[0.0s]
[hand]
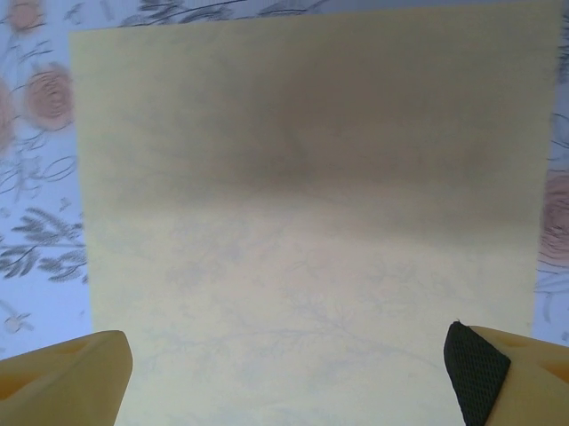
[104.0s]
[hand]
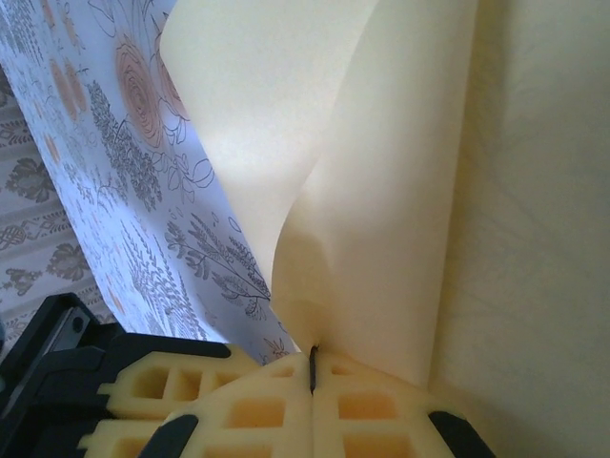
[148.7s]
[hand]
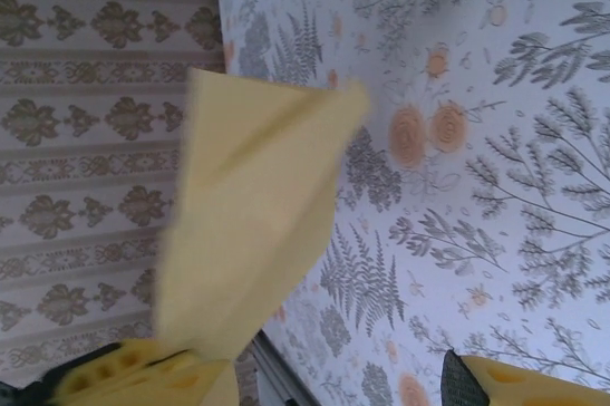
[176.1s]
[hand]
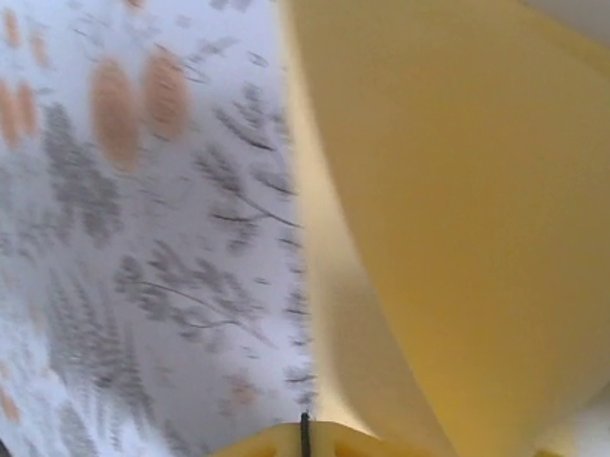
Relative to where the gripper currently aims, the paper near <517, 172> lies 3.3 centimeters right and 4.2 centimeters up.
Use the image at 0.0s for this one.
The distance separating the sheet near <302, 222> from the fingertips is 6.2 centimeters.
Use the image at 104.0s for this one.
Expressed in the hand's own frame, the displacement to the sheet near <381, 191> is 1.1 centimeters right, 5.1 centimeters up and 1.1 centimeters back.
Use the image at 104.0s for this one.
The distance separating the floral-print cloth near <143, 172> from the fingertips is 13.0 centimeters.
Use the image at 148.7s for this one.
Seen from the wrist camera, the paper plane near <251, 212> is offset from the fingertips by 4.0 centimeters left.
